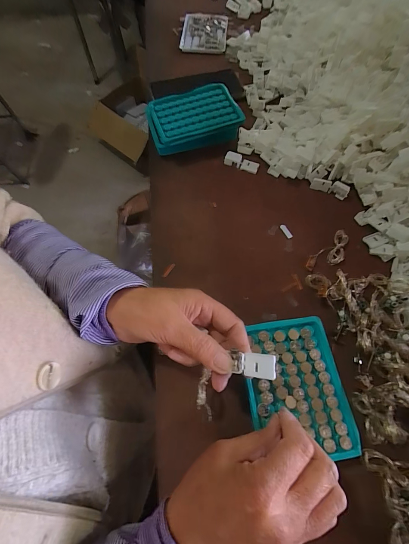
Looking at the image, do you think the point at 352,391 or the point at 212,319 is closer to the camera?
the point at 212,319

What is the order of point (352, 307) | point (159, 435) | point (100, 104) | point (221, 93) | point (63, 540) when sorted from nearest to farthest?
point (63, 540) < point (159, 435) < point (352, 307) < point (221, 93) < point (100, 104)

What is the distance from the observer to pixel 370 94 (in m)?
0.412

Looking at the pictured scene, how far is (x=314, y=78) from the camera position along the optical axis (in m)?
0.466

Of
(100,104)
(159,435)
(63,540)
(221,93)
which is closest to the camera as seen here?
(63,540)

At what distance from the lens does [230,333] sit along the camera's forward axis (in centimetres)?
25.1

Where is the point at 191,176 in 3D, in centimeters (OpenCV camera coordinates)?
(-2.1, -15.5, 42.2)

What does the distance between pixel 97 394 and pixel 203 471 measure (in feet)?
0.521

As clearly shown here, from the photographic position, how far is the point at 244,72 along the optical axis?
0.543 meters

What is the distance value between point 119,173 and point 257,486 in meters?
1.495

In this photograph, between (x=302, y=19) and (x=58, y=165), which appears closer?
(x=302, y=19)

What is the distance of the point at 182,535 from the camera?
188mm

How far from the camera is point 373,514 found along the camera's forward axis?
24.8 cm

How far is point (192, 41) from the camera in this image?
0.582m

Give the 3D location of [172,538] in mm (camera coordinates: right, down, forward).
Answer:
(-23, 194, 190)

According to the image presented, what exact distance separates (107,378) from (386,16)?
0.723 meters

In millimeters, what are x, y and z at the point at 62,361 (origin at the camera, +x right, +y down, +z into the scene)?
(-129, 81, 237)

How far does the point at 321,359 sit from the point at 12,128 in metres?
1.918

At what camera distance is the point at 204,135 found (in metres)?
0.418

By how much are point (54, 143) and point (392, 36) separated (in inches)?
66.07

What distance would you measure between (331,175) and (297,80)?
0.698 ft

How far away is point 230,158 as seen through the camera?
42.1 centimetres

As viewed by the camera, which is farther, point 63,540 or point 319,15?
point 319,15
